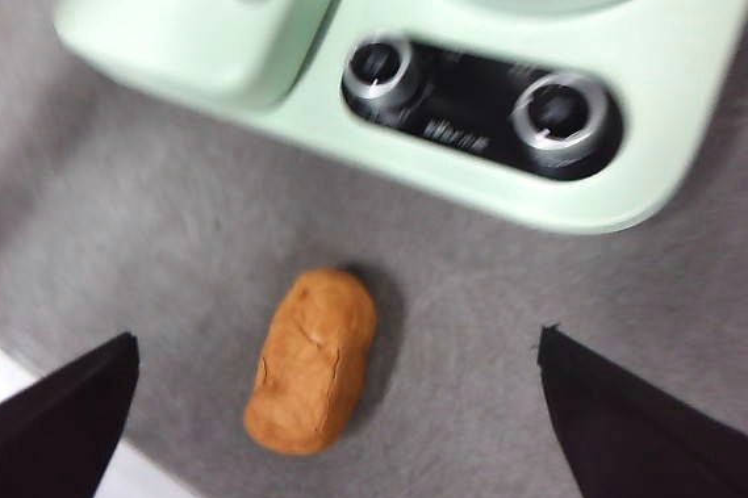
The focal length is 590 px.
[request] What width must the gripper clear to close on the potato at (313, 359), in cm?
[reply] 5.6
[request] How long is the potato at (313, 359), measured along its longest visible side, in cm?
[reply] 9.2
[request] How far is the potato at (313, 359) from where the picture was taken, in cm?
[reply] 28.3
